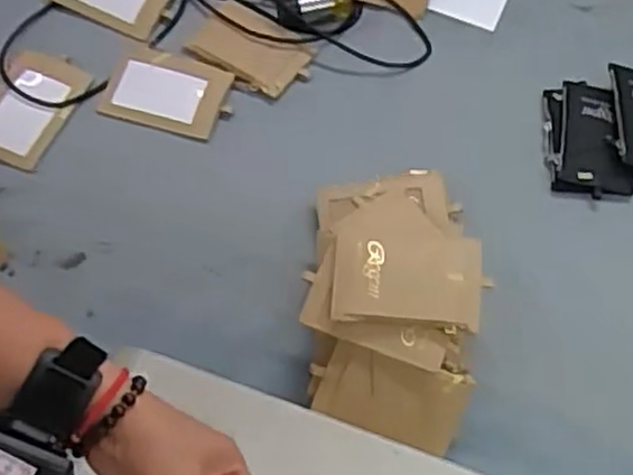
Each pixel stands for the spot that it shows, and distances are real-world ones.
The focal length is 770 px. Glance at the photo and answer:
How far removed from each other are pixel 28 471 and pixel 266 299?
0.836 feet

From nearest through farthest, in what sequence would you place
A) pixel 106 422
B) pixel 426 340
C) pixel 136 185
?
1. pixel 106 422
2. pixel 426 340
3. pixel 136 185

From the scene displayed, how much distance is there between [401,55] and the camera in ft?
2.50

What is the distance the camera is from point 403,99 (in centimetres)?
74.8

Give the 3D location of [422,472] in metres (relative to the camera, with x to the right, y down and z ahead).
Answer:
(0.079, 0.172, 0.552)

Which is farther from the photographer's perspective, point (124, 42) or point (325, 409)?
point (124, 42)

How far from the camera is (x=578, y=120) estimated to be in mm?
696

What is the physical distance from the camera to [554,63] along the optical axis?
0.74 meters

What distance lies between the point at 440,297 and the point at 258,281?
18.1 cm

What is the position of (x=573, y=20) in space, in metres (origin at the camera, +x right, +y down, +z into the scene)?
(0.262, -0.219, 0.772)

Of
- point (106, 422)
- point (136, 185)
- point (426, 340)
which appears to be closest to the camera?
point (106, 422)

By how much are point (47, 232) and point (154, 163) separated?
0.360 ft

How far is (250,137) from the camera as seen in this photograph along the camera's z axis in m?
0.73

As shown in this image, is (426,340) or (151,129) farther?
(151,129)

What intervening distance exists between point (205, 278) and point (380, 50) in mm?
279

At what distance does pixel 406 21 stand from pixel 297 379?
0.38 m

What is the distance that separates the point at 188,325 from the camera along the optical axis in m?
0.66

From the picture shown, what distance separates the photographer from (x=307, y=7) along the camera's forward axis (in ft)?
2.51

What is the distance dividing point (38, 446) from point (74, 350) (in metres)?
0.06

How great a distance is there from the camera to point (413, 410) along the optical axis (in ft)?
1.87

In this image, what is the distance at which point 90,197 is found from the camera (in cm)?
71.1

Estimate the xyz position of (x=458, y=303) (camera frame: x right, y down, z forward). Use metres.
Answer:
(0.105, 0.048, 0.556)

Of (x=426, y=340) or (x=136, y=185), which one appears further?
(x=136, y=185)
